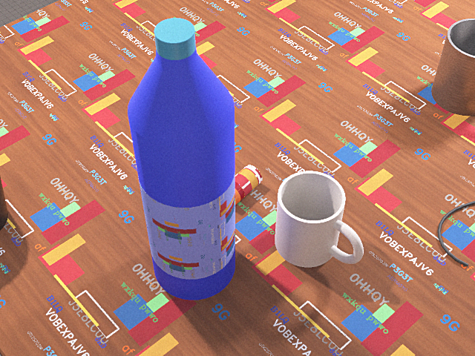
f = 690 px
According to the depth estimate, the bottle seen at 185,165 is 55.8 centimetres from the camera.
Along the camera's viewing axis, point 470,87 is 85.9 centimetres out.
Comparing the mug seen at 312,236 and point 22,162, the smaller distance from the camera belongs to the mug seen at 312,236.
